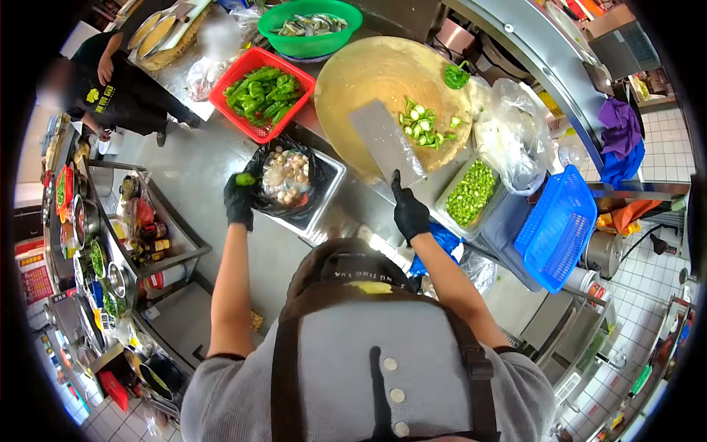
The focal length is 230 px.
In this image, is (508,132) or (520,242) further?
(520,242)

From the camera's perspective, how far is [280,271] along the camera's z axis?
1.545 meters

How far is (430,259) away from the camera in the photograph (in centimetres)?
45.8

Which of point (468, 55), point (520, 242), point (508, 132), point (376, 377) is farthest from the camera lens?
point (468, 55)

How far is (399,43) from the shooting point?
51.3cm

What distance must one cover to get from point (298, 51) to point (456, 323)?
78.6 cm

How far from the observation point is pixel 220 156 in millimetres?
1359

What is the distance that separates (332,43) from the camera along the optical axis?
21.03 inches

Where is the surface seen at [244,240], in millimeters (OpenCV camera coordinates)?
(-233, 28, 414)

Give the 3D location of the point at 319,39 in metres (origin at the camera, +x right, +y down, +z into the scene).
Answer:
(-0.127, -0.582, 0.521)

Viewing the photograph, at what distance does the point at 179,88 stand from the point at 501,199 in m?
1.248

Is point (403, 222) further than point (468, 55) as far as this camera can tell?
No

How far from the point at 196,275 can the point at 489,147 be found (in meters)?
1.840

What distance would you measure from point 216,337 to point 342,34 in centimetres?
83.9

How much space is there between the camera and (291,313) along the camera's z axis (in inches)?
9.22

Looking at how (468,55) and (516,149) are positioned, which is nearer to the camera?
(516,149)

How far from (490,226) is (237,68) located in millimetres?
972

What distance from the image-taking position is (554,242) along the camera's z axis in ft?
2.230

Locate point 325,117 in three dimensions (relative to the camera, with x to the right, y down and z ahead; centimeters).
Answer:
(-8.8, -28.2, 53.4)

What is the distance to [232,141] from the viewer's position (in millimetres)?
1357

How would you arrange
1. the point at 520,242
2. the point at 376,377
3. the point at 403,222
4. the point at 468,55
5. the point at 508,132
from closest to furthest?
the point at 376,377
the point at 403,222
the point at 508,132
the point at 520,242
the point at 468,55

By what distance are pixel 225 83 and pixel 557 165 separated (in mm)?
1476

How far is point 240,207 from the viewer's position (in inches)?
16.61
